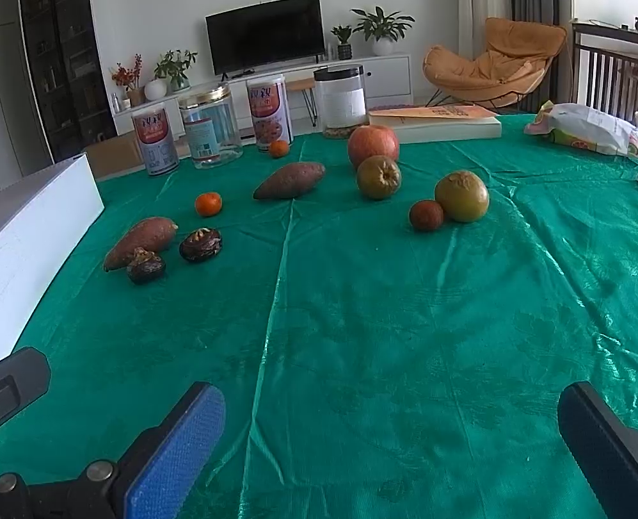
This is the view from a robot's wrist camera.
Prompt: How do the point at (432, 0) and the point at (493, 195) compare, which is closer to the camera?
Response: point at (493, 195)

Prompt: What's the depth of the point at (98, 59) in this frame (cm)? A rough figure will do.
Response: 254

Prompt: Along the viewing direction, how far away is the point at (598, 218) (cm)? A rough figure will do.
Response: 33

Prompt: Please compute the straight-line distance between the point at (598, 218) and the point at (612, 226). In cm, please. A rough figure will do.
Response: 2

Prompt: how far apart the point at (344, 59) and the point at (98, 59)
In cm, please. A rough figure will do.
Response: 200

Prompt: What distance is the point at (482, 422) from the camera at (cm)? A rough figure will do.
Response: 19

